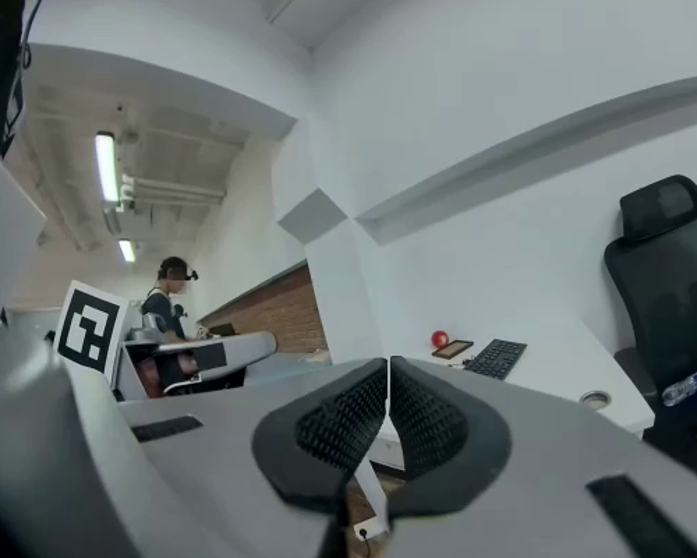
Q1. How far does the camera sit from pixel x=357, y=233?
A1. About 1079 mm.

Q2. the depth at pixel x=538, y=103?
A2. About 422 mm.

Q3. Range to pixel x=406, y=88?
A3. About 779 mm.

